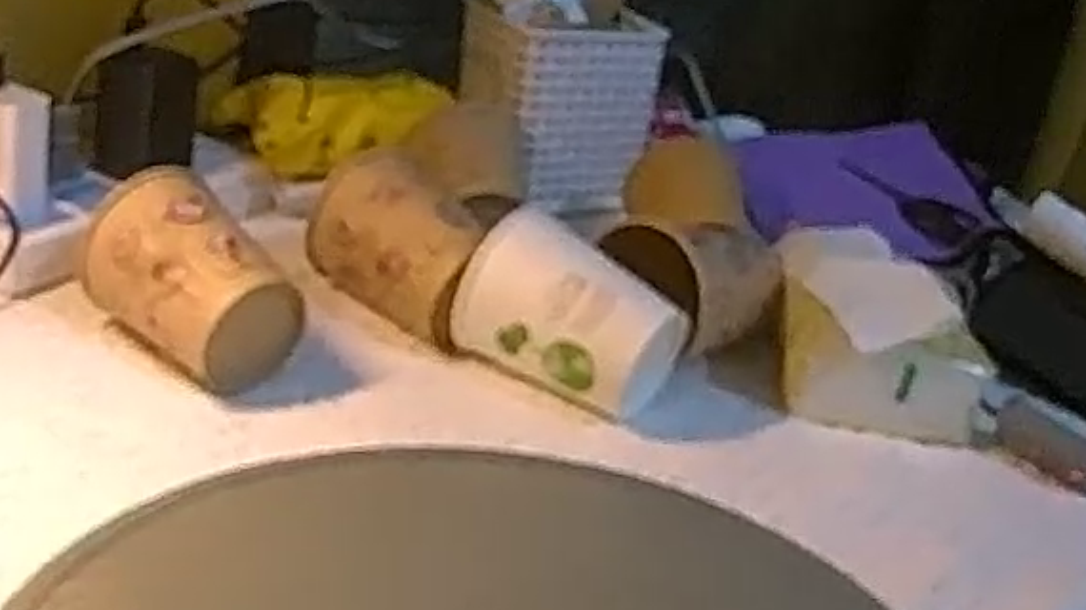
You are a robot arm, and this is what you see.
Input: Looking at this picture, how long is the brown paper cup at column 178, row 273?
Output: about 10.1 cm
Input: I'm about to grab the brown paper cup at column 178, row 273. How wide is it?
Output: about 6.2 cm
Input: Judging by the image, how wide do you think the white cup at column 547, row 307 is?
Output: about 6.0 cm
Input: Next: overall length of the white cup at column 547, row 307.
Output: about 9.6 cm
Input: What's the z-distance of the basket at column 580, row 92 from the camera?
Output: about 67.3 cm
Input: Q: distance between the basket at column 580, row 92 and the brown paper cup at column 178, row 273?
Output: about 30.5 cm
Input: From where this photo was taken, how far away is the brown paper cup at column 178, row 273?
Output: about 45.8 cm
